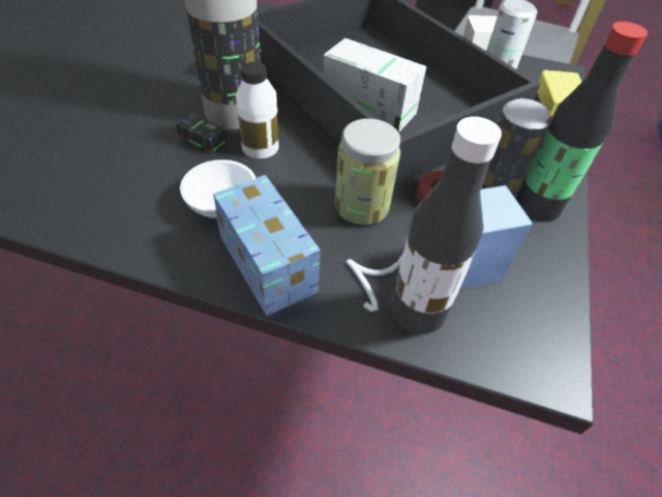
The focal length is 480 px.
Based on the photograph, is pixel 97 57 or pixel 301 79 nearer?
pixel 301 79

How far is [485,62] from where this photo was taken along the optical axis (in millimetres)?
730

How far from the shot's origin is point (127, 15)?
908mm

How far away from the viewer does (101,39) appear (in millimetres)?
845

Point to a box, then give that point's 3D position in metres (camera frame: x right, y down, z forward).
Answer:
[202, 133], at (-0.174, -0.156, 0.652)

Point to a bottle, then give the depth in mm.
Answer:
(257,112), 606 mm

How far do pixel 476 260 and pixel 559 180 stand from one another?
157 mm

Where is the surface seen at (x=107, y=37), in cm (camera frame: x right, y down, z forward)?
(-39.4, -37.1, 85.1)

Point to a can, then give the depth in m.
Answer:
(517, 144), 0.533 m

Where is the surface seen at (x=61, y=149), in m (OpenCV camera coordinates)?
(-0.365, -0.134, 0.655)

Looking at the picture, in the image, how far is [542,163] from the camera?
1.831 feet

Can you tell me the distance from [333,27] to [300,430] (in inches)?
39.36

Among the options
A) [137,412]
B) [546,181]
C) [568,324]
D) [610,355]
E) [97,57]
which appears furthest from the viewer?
[610,355]

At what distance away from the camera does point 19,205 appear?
58.6cm

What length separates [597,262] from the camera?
1747 millimetres

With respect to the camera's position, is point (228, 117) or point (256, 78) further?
point (228, 117)

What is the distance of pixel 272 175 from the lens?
2.103ft

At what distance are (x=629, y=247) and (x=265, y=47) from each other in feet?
5.34

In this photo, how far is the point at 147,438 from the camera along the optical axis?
1282 millimetres

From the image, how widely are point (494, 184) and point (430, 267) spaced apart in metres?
0.22
